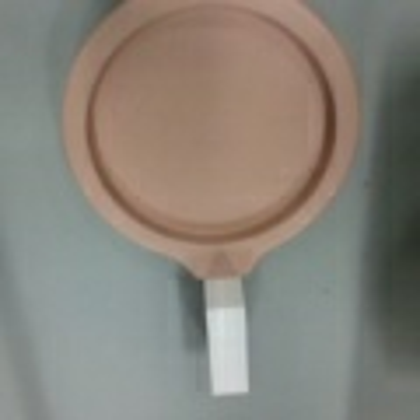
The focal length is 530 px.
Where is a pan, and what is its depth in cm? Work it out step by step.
Location: (211, 127)
Edges: (89, 197), (330, 197)
Size in the image = 330 - 89 = 241 px
Real size ≈ 11.6 cm
Distance = focal length * real size / size in the image = 530 * 11.6 / 241 = 25.5 cm
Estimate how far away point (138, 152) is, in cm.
25.6
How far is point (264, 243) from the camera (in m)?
0.265
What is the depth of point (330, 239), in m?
0.289
